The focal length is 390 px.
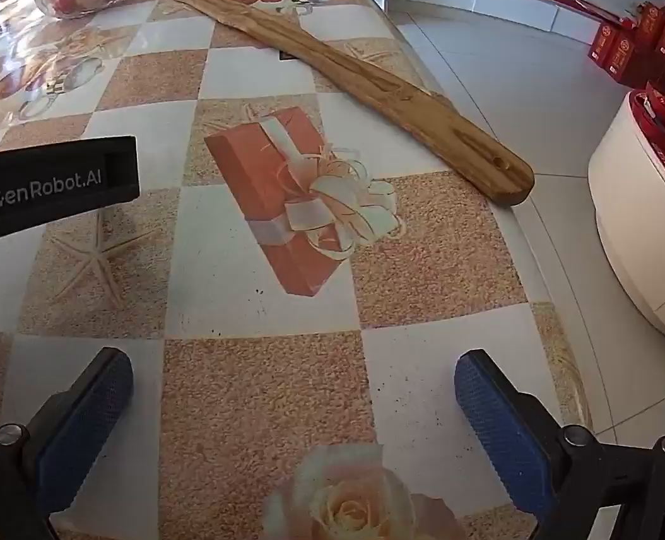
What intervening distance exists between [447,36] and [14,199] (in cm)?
182.2

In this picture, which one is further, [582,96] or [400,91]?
[582,96]

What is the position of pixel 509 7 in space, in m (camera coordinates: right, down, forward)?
(0.970, -1.328, 1.538)

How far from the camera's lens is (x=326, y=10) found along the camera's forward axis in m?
0.251

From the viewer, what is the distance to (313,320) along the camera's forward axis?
0.123 meters

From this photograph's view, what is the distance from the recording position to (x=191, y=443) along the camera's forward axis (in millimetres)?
98

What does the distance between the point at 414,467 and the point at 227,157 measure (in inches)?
5.46

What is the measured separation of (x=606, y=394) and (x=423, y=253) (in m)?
0.823

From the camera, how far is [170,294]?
0.123 meters

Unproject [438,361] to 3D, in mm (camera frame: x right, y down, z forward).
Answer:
(34, 29, 117)

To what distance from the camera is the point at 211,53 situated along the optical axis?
0.689ft

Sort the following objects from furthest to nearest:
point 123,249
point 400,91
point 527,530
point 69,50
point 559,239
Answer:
point 559,239 → point 69,50 → point 400,91 → point 123,249 → point 527,530

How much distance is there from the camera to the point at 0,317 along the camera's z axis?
106 millimetres

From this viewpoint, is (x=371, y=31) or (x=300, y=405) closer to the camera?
(x=300, y=405)

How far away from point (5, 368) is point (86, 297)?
0.139ft

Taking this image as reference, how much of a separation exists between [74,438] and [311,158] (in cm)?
13.7

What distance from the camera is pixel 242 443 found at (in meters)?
0.101

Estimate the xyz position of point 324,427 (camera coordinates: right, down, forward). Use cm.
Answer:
(-0.1, 4.5, 10.5)

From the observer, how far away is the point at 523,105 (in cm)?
121.1

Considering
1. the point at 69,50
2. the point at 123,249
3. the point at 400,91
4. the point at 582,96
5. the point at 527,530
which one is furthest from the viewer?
the point at 582,96

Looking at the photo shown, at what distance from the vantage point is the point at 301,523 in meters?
0.089

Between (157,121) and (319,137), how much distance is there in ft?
0.269

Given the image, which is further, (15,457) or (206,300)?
(206,300)
